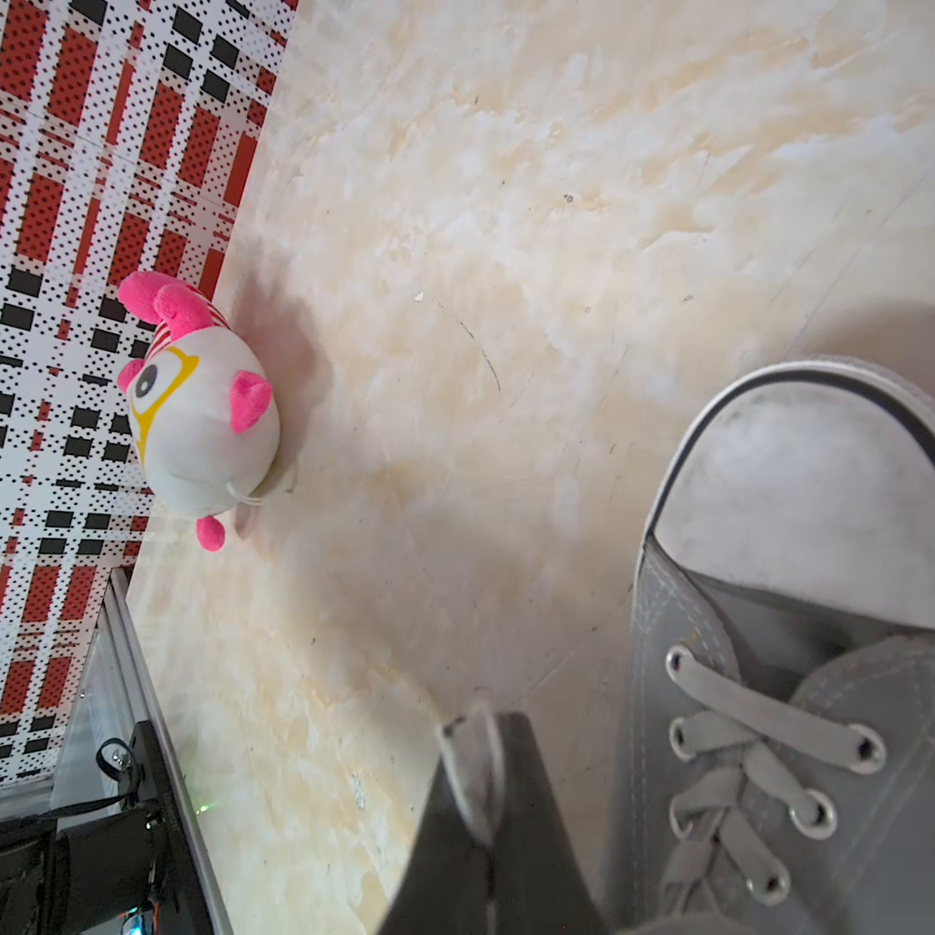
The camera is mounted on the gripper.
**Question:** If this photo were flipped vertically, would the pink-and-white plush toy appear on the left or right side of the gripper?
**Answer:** Left.

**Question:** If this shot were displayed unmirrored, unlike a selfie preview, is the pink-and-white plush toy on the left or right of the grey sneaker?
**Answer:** Left.

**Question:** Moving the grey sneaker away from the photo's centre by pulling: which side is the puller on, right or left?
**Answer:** Right.

